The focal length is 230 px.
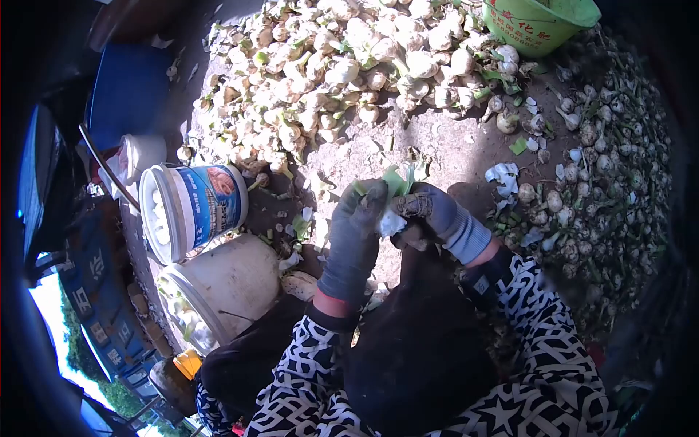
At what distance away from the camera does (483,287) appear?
0.26m

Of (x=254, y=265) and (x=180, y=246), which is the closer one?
(x=180, y=246)

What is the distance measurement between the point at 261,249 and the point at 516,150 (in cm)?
79.1

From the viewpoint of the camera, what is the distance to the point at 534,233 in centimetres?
46.4

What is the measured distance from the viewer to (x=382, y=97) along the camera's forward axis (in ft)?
1.64

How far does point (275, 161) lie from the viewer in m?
0.57

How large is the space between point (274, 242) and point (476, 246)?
0.61 m

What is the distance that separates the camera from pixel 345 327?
28.5 centimetres

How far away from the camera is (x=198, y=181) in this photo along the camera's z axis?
0.49 m

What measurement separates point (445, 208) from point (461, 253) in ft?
0.28

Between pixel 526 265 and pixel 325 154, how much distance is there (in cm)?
52.4

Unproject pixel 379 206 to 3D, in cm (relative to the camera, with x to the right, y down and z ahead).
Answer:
(2.2, -1.0, 26.1)

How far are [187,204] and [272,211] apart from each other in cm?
27.7

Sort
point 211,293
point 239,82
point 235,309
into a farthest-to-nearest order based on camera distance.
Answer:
1. point 239,82
2. point 235,309
3. point 211,293

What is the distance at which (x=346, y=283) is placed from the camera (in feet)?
0.91

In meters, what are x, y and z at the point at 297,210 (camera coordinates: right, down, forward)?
(-0.185, -0.012, 0.645)

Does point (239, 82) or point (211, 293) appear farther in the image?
point (239, 82)

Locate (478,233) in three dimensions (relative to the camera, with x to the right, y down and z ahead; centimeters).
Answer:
(16.2, 2.5, 27.6)

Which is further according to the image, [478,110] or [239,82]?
[239,82]

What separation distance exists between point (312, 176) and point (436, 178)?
32.5 centimetres

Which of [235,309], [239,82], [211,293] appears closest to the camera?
[211,293]

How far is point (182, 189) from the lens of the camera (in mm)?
440

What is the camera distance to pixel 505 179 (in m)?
0.47
